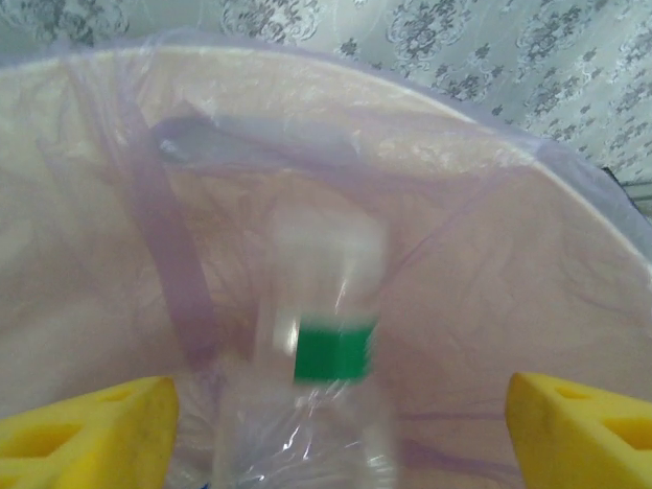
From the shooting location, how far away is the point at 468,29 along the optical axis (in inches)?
12.04

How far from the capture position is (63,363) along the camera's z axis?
0.203m

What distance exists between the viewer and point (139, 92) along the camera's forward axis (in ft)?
0.407

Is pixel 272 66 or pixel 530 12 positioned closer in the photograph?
pixel 272 66

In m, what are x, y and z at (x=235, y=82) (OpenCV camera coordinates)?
(-0.029, -0.052, 0.132)

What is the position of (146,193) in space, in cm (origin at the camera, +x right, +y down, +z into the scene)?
(-6.6, -1.9, 15.1)

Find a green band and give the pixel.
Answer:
[330, 353]

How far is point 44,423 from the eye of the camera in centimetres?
7.1

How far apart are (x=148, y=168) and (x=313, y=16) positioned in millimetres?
184

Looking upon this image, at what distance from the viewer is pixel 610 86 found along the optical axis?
40.7 cm

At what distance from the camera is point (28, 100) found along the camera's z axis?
11.0 cm

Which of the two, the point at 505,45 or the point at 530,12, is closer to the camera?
the point at 530,12

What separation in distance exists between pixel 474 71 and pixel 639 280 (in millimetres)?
277

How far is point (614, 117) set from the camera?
459mm

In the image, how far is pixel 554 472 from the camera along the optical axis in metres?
0.073

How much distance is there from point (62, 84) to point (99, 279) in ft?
0.308

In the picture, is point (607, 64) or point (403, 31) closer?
point (403, 31)

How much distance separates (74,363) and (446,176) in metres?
0.201
